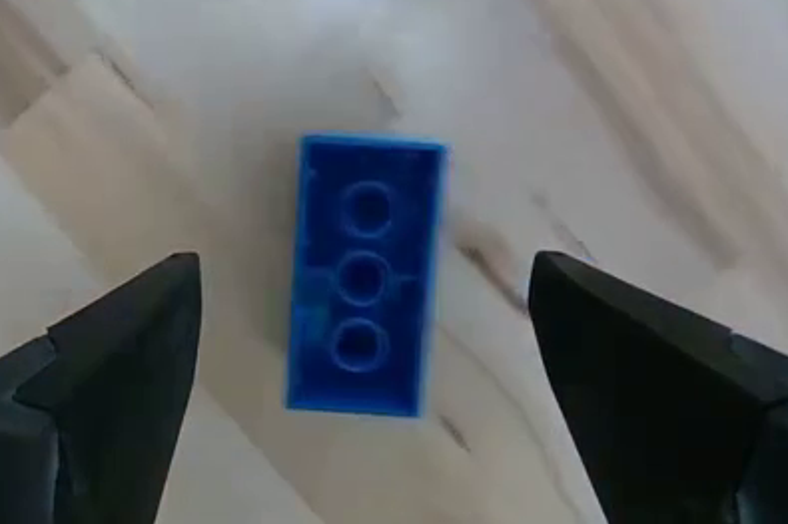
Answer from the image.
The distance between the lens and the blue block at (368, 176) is 14.4 centimeters.
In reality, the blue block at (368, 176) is 3.1 centimeters wide.
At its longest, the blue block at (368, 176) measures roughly 6.2 centimeters.
